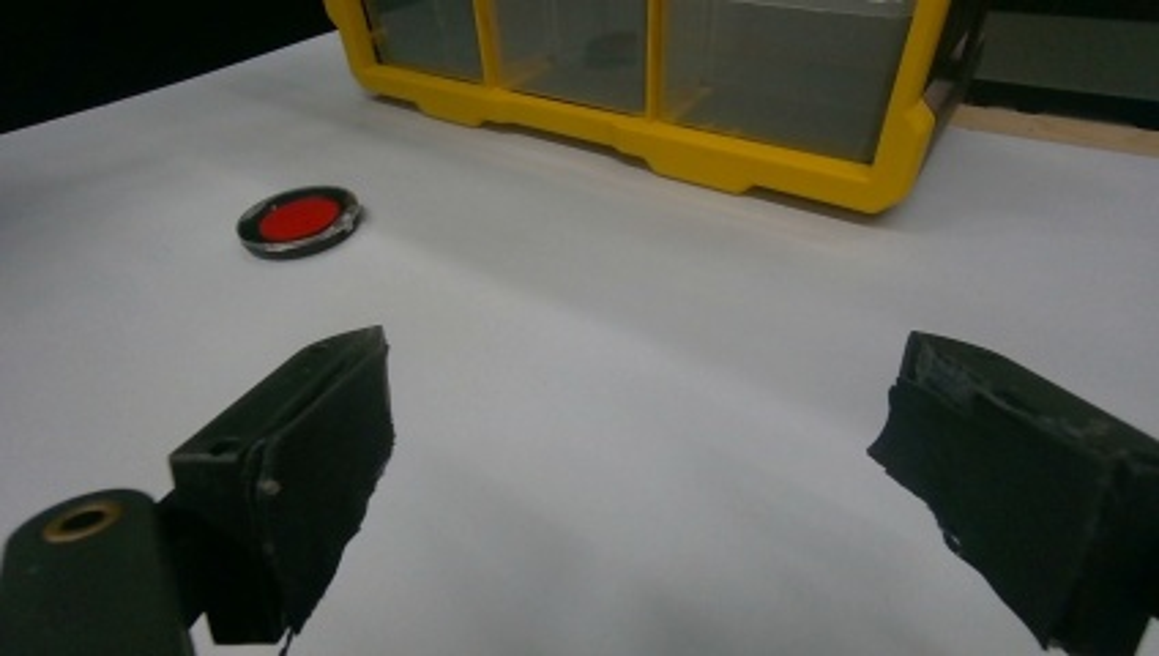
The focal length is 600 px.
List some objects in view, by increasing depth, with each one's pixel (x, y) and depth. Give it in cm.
yellow storage box: [835, 102], 26.9 cm
red and black disc: [296, 222], 30.4 cm

